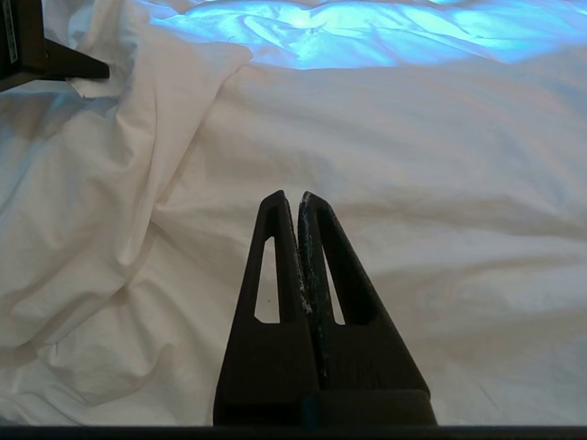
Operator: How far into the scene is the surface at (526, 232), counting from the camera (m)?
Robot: Estimated at 0.321 m.
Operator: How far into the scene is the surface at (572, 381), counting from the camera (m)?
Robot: Estimated at 0.277 m.
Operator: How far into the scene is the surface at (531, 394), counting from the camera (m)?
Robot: Estimated at 0.276 m.
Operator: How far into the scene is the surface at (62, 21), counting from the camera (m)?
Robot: Estimated at 0.315 m.
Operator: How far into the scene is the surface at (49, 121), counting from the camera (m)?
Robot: Estimated at 0.313 m.
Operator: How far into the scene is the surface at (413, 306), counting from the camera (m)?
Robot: Estimated at 0.299 m.
